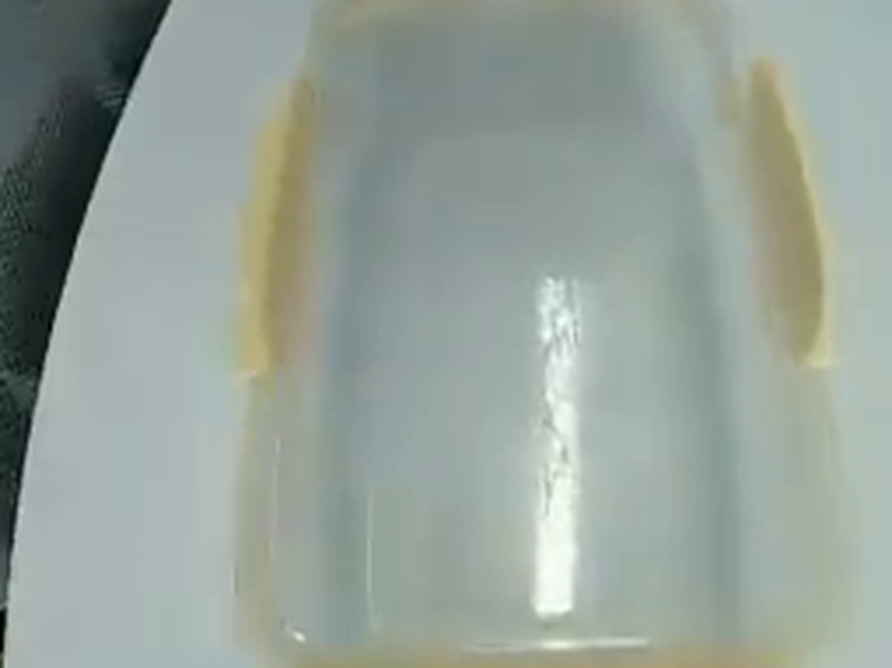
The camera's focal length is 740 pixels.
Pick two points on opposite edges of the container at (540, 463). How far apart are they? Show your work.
Physical size ≈ 17.6 cm
Edges: (243, 349), (827, 349)
Size in the image = 827 − 243 = 584 px
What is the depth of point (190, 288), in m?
0.217
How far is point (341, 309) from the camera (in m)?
0.215
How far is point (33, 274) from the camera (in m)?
0.236
